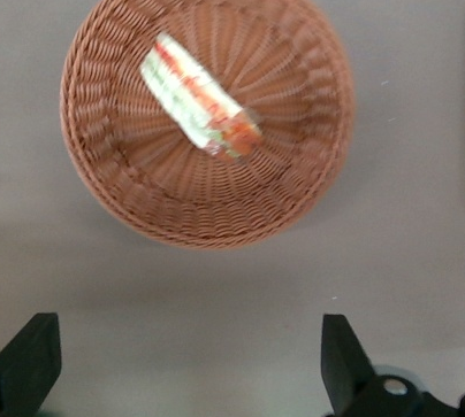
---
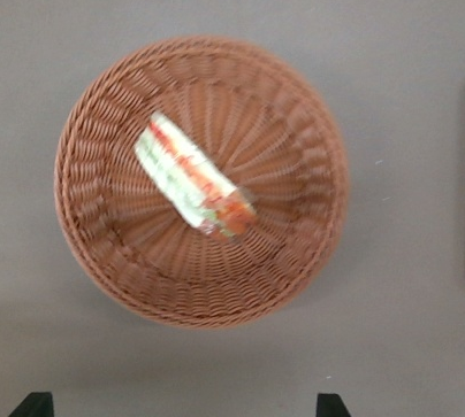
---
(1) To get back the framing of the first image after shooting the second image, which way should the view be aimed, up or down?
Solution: down
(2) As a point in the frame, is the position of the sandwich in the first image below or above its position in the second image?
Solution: above
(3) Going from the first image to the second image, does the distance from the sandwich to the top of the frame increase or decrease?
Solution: increase
